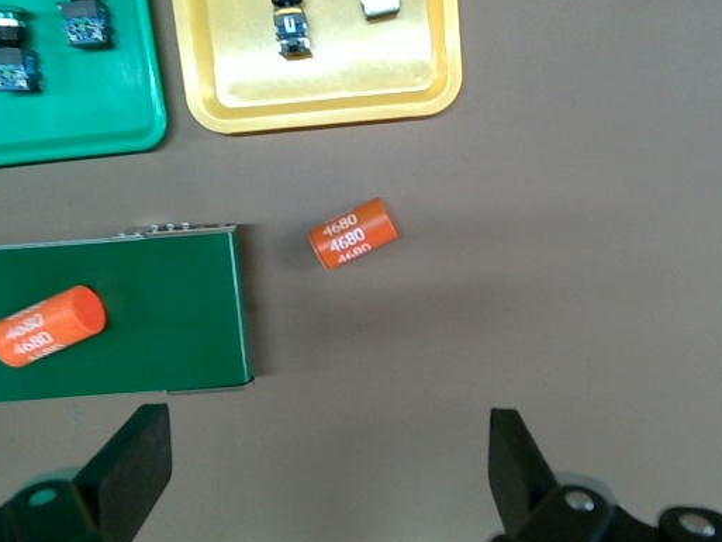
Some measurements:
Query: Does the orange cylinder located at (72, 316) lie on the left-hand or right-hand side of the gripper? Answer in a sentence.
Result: Horizontally, the orange cylinder located at (72, 316) is offset from the gripper to the left.
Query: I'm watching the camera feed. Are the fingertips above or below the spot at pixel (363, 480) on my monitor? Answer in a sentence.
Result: The fingertips appear above the spot at pixel (363, 480) in the image.
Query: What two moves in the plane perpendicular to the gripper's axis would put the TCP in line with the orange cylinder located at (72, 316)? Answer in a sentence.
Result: Aligning the claw with the orange cylinder located at (72, 316) in the tool frame takes 25.3 centimetres to the left and 6.0 centimetres down.
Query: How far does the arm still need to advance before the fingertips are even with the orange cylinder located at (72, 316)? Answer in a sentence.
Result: Counting only the direction the gripper points, the orange cylinder located at (72, 316) is ahead of the jaw tips by 31.7 centimetres.
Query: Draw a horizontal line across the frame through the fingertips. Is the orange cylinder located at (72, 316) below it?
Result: No.
